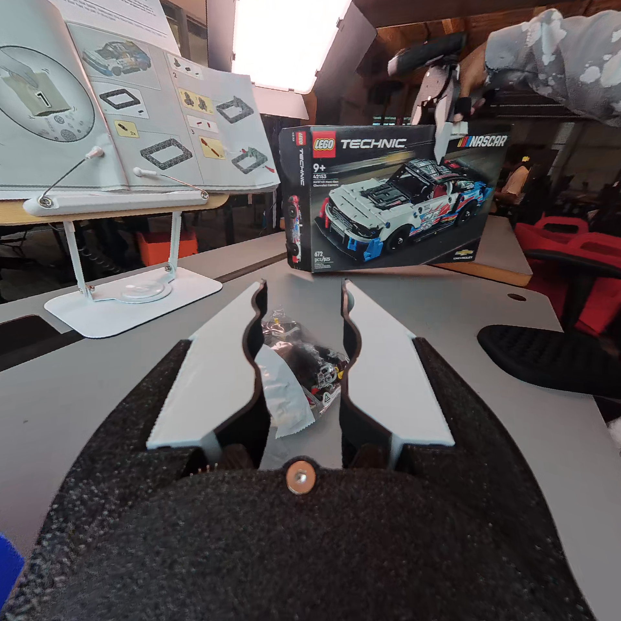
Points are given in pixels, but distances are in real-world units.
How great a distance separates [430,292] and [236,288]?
1.338 ft

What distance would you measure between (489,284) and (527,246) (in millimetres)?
533

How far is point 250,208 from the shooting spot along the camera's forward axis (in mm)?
4114

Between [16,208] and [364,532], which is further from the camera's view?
[16,208]

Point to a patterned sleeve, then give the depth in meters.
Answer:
[554,57], 0.371 meters

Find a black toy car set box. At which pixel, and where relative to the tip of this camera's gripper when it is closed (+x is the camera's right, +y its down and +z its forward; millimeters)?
(386, 201), offset (151, -201, 363)

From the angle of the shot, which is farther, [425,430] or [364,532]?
[425,430]

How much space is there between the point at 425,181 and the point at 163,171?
18.02 inches

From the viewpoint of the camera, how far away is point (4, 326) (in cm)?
34.8

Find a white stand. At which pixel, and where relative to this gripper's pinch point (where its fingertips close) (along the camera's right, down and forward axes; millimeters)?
(134, 302), offset (-279, 2, 261)

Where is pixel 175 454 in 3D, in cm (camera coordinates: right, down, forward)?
(-3.1, 3.3, 5.9)

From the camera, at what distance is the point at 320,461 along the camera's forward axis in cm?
22.9

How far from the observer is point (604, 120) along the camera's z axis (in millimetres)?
384

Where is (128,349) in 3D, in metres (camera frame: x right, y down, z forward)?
(-0.232, 0.049, 0.331)

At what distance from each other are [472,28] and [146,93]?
264.72 inches

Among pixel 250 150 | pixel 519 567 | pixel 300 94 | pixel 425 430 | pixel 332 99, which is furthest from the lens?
pixel 300 94

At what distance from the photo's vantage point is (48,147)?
284mm

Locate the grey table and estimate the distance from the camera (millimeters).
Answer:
(101, 386), 277 millimeters

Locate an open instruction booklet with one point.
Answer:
[134,117]

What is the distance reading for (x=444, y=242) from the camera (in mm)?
580

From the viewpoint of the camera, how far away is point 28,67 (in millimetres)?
271

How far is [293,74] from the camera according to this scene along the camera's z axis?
0.633 meters
